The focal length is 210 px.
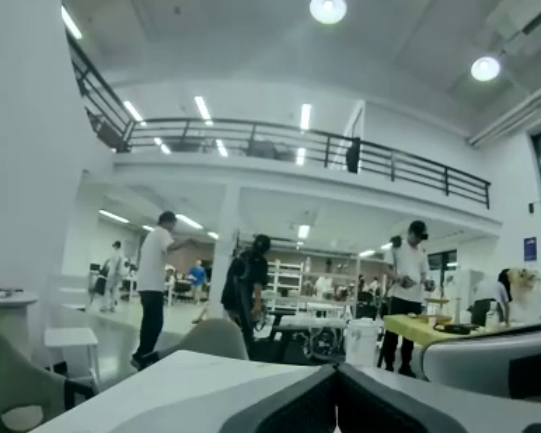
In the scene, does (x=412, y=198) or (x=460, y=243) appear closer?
(x=412, y=198)

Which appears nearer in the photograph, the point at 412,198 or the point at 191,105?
the point at 412,198

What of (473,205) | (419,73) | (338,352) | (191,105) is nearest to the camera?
(338,352)

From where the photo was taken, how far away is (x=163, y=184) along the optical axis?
13.127 feet

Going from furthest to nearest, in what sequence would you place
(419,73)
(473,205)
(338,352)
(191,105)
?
(191,105)
(419,73)
(473,205)
(338,352)

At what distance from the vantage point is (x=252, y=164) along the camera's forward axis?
11.455 feet

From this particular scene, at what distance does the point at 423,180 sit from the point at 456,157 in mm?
1439

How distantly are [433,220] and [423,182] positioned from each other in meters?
0.829

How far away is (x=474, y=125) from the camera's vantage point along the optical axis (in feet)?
12.816

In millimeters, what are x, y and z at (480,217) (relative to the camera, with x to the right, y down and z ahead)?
(4290, -196, 3111)

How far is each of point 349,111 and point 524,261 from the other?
17.451 ft

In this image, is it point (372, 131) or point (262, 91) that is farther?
point (262, 91)

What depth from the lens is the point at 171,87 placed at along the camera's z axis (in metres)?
5.389

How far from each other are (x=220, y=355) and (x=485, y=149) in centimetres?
683.4

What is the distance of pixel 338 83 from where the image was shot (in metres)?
4.247

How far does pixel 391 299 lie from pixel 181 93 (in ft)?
22.061

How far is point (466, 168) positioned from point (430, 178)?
1.374 meters

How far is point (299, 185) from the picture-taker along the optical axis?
3451 millimetres

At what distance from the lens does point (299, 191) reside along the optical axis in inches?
134.88

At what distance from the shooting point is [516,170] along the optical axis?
271.8cm

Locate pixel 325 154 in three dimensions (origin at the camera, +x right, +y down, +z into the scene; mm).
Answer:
(987, -1180, 3903)

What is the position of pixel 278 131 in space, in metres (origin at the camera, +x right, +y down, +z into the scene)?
(0.105, -1.691, 4.234)

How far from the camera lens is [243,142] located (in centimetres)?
407.6
